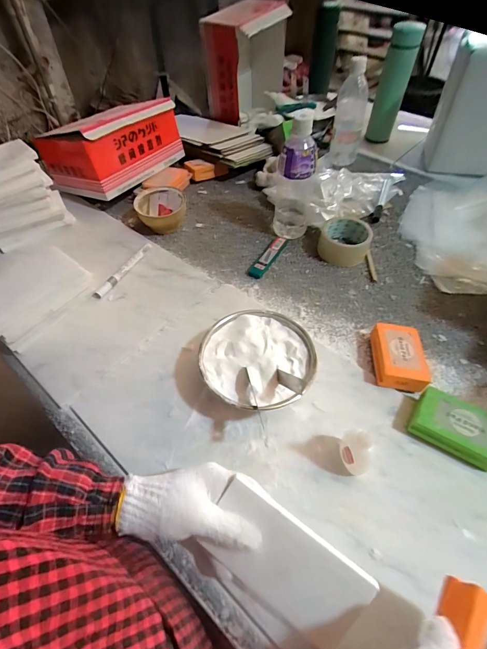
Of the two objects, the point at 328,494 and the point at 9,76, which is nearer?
the point at 328,494

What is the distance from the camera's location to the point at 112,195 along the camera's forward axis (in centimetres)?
66.4

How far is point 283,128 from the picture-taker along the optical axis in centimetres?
74.4

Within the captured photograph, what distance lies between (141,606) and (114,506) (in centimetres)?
8.3

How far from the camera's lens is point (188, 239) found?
2.141 feet

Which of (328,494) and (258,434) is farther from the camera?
(258,434)

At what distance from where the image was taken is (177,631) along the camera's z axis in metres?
0.259

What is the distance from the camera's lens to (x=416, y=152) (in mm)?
872

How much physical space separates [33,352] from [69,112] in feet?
7.245

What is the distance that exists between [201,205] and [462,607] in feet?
2.329

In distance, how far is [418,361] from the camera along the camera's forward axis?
17.72 inches

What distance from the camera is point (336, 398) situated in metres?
0.435

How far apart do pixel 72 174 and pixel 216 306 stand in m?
0.453

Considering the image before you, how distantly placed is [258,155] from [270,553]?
31.02 inches

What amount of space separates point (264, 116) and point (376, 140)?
0.991 ft

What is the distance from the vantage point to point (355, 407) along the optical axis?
16.78 inches

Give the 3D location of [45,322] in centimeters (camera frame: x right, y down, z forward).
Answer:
(-29.7, -0.3, 48.7)

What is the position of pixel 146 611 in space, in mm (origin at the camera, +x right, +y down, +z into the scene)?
(-69, 202, 226)

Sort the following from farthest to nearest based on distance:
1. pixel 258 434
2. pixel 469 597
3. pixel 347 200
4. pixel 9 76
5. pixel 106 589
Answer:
pixel 9 76, pixel 347 200, pixel 258 434, pixel 469 597, pixel 106 589

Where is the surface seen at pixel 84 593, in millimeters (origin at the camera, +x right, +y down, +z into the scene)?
(-96, 162, 192)

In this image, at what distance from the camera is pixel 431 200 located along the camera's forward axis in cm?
72.0

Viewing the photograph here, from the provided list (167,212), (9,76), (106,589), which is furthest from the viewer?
(9,76)

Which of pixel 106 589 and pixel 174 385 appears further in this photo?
pixel 174 385
